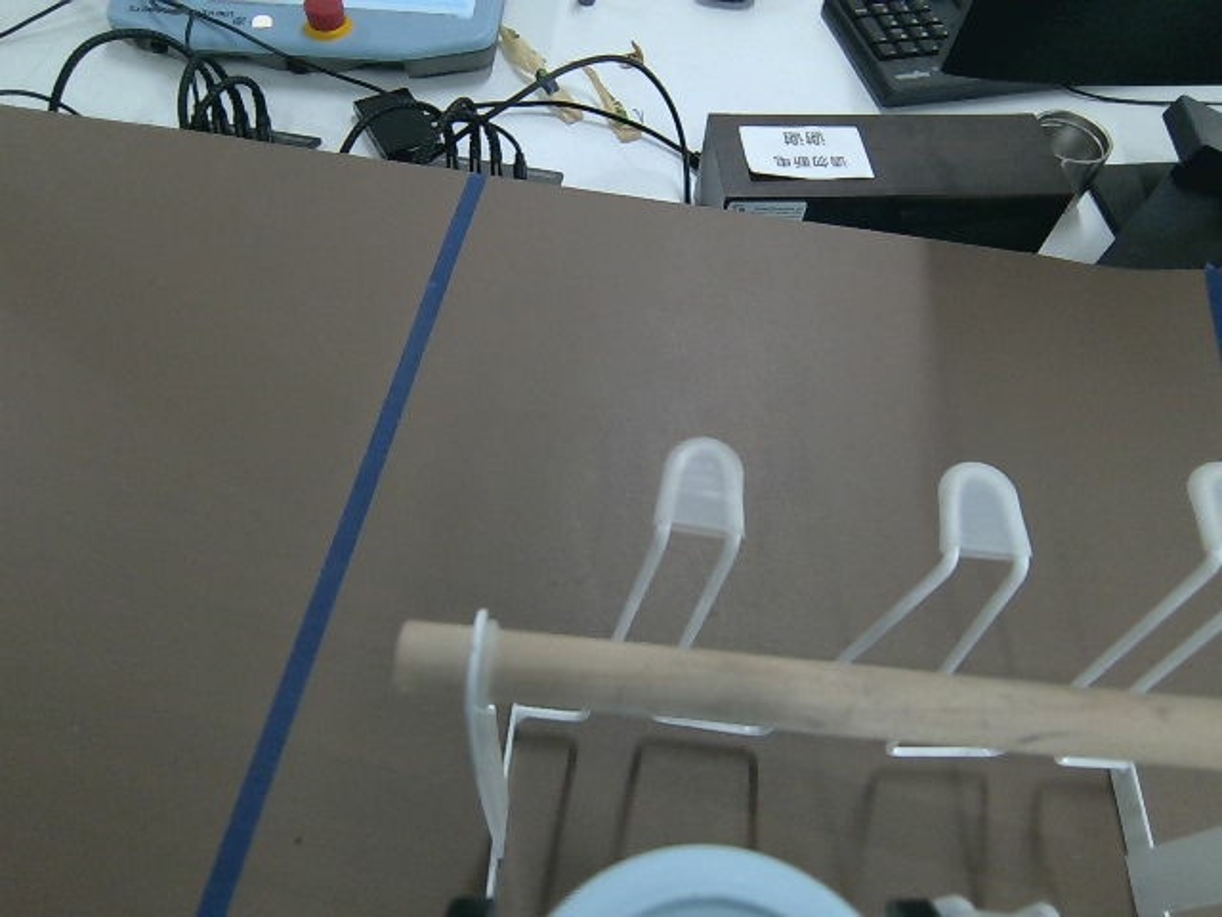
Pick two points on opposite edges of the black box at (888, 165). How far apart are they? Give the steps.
Real span ≈ 23.4 cm
Endpoints: (704, 142), (1070, 188)
Span in pixels = √((1070 − 704)² + (188 − 142)²) = 369 px
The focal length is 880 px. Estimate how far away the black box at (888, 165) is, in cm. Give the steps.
Distance from the camera = focal length × real span ÷ span in pixels = 880 × 23.4 ÷ 369 = 55.8 cm
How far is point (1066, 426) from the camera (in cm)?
41.8
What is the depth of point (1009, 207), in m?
0.560
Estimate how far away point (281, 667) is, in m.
0.336
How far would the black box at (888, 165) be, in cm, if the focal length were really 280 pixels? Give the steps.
Distance from the camera = focal length × real span ÷ span in pixels = 280 × 23.4 ÷ 369 = 17.8 cm
